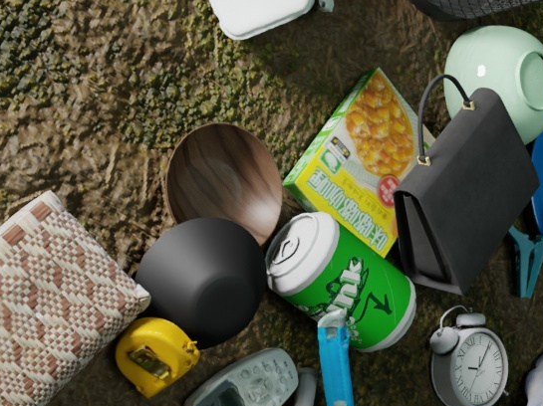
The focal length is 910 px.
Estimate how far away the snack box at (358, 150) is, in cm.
93.3
